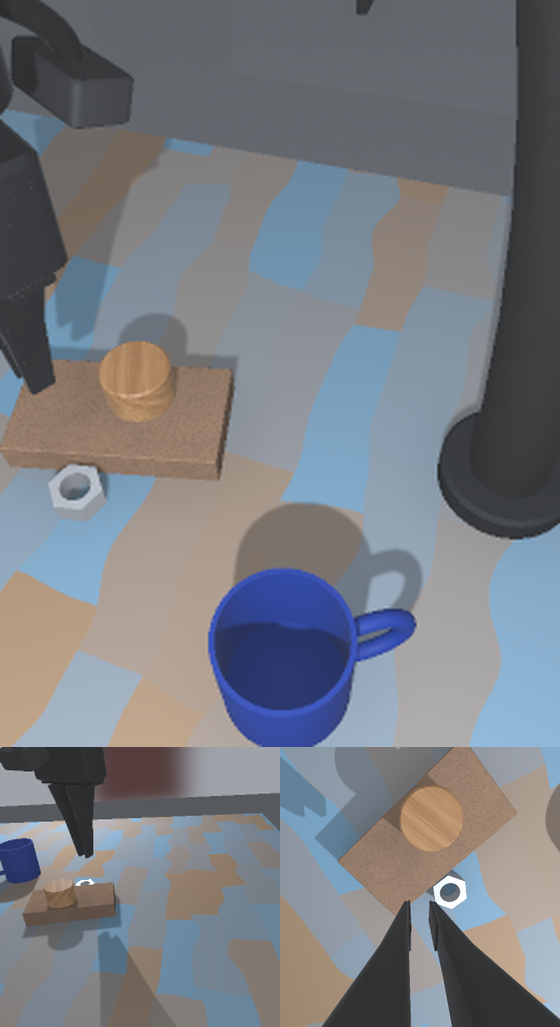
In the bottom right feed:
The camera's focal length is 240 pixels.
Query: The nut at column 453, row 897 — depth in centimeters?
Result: 25.1 centimeters
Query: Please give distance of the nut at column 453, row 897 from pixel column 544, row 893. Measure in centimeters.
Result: 10.4 centimeters
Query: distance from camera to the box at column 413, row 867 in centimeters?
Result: 22.0 centimeters
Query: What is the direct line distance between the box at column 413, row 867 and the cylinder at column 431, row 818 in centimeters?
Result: 5.7 centimeters
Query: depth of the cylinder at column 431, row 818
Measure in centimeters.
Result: 17.6 centimeters
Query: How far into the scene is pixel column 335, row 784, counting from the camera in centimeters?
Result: 21.4 centimeters
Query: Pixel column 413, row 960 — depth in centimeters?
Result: 28.7 centimeters
